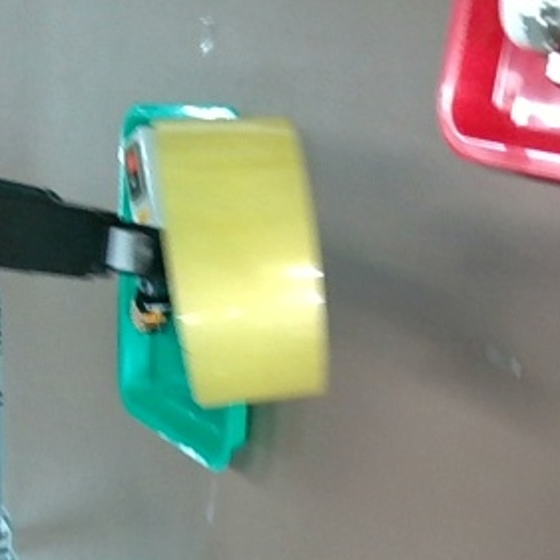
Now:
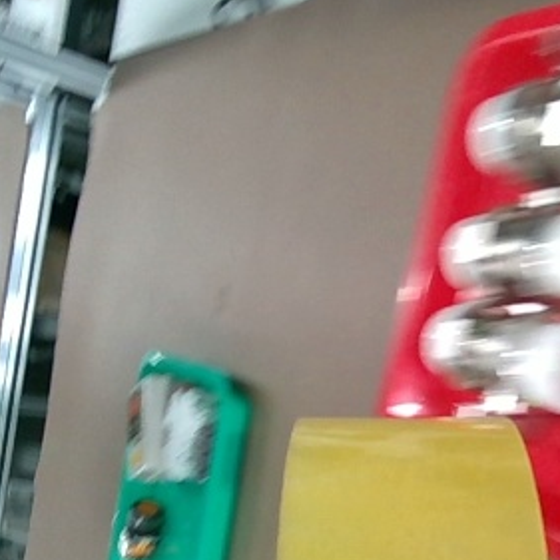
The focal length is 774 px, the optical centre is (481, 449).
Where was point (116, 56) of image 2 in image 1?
out of view
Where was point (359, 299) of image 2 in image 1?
[386, 6]
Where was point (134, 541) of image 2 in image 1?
[146, 309]
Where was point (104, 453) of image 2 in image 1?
hidden
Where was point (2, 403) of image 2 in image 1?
out of view
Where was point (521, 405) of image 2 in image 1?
out of view
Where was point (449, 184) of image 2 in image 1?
out of view
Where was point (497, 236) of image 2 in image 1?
out of view
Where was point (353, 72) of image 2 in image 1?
out of view
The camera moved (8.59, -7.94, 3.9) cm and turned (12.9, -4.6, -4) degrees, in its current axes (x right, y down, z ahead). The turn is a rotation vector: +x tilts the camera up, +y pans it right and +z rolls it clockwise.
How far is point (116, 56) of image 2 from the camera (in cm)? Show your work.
Match in image 1: out of view, so can't triangulate
Estimated depth ≈ 120.0 cm
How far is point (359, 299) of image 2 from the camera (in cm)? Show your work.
Match in image 1: (386, 6)
Lens distortion: small
Without the rotation = (386, 6) rotated by (-12.9, 4.6, 4) degrees = (477, 213)
Parallax in x = 477 - 359 = 118 px
Pixels from centre = 477 - 481 = -4 px
Depth = (focal length × move right - pixels from centre × move ahead) / parallax = (774 × 8.59 - (-4) × 3.9) / 118 = (6648.66 - (-15.6)) / 118 = 6664.26 / 118 = 56.5 cm
